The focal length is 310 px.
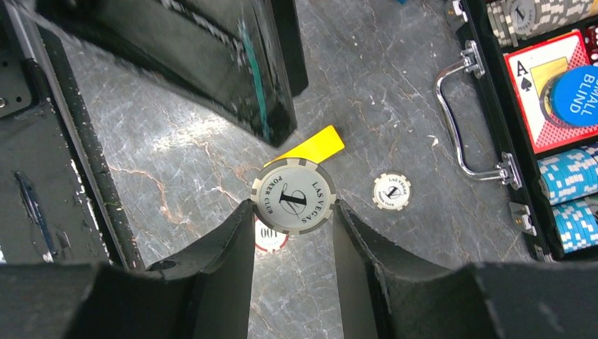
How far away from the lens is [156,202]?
0.330 metres

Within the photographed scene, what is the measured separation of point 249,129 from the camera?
0.109 metres

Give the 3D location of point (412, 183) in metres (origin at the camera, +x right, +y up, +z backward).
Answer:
(0.113, -0.014, -0.308)

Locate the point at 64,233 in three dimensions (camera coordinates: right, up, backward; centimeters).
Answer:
(-25.9, -7.1, -33.7)

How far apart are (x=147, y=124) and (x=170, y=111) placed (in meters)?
0.029

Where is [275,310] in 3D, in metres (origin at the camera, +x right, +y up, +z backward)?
(-0.025, -0.149, -0.324)

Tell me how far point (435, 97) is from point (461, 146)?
2.11 inches

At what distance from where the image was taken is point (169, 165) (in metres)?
0.327

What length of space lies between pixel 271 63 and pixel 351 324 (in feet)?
0.273

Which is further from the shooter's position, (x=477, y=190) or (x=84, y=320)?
(x=477, y=190)

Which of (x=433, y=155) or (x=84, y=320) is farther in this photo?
(x=433, y=155)

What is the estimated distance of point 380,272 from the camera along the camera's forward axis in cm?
6.5

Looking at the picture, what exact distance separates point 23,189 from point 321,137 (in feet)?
1.093

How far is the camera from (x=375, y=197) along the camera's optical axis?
308 mm

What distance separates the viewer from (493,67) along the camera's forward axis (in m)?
0.264

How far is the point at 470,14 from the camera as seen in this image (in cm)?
26.3

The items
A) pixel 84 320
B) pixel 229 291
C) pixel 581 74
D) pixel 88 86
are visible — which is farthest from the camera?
pixel 88 86

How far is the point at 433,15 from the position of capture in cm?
30.0

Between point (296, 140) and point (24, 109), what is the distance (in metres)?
0.297

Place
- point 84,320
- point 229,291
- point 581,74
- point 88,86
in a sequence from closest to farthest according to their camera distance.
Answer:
point 84,320, point 229,291, point 581,74, point 88,86

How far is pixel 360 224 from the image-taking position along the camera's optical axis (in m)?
0.109

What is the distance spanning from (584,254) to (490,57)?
0.188m

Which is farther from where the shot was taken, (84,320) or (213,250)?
(213,250)
